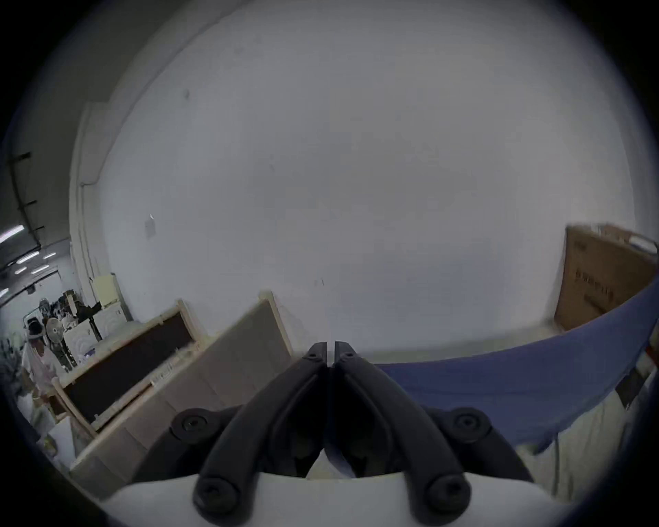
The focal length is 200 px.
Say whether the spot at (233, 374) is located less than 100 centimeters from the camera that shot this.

yes

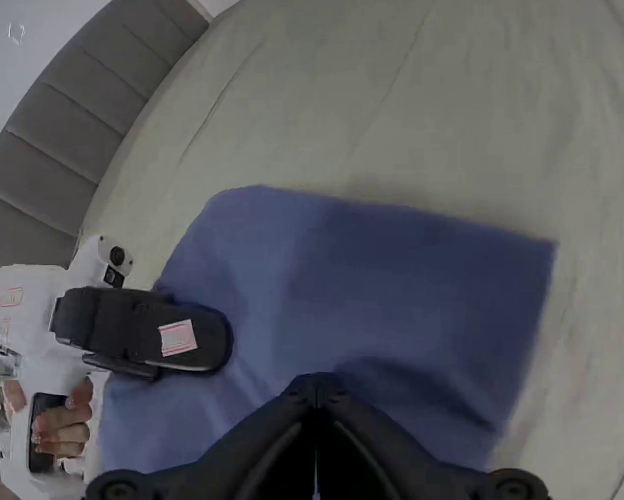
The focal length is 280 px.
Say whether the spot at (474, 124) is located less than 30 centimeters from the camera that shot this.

yes

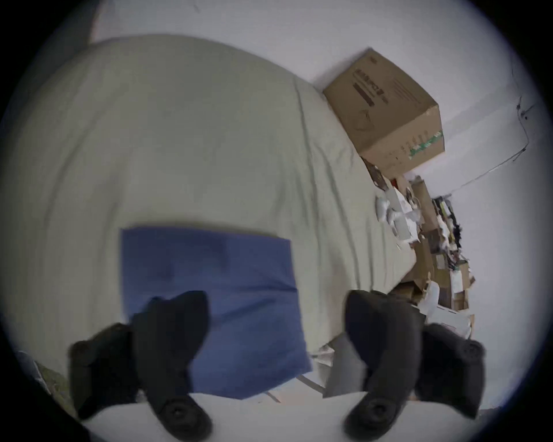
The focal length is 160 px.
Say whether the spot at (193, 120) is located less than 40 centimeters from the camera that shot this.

yes

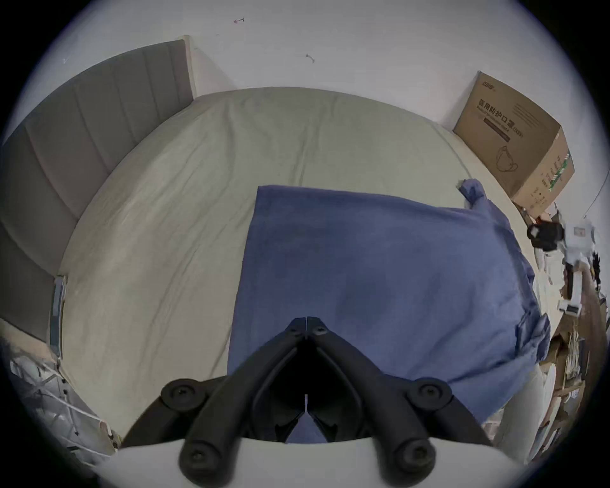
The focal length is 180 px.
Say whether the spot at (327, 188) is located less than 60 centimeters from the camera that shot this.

yes

